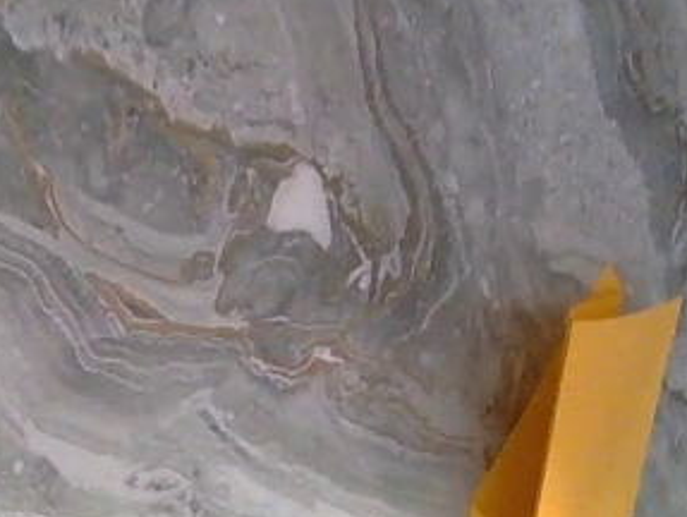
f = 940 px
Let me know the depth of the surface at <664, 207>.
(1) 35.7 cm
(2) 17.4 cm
1
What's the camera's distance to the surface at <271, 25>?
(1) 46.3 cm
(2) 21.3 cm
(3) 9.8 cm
2
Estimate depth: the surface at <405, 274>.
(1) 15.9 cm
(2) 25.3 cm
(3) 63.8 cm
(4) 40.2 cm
2
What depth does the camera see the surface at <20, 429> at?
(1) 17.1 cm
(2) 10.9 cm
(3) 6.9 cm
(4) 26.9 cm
1
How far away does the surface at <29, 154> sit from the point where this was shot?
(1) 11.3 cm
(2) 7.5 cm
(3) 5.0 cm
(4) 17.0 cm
4
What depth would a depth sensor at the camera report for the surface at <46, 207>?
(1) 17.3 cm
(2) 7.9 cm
1
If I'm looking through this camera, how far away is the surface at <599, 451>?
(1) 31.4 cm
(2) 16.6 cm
1
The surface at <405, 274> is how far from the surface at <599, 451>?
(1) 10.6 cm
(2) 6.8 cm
1
